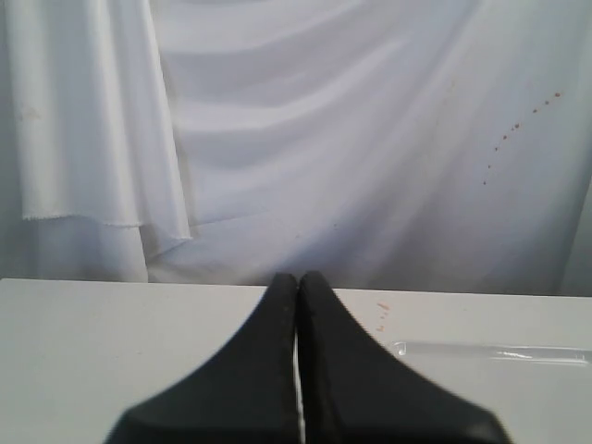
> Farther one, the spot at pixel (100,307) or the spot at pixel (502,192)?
spot at pixel (502,192)
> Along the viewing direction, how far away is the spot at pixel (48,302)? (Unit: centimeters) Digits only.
70.3
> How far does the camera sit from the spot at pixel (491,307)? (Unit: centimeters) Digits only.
69.3
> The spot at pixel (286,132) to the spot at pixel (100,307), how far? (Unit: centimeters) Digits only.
44.2
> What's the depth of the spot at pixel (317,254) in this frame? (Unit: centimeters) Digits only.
93.0
